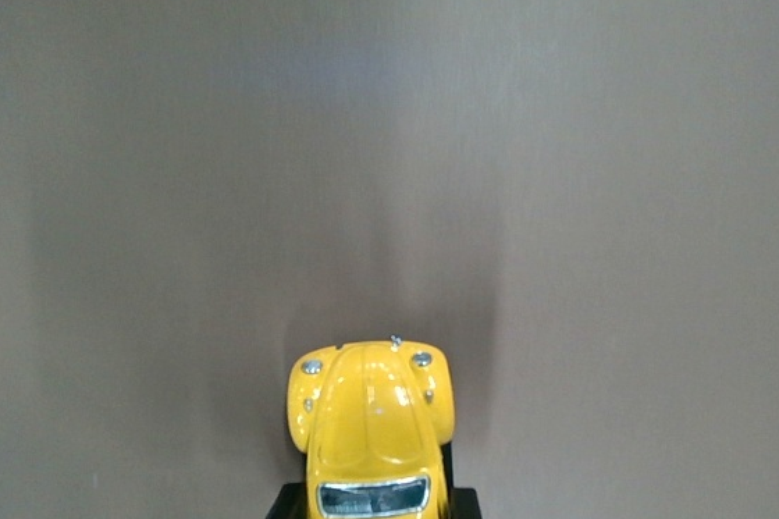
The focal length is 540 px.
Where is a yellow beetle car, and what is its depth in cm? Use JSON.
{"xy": [369, 402], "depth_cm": 13.8}
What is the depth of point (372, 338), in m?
0.165
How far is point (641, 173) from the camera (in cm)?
16.6
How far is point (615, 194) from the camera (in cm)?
16.6
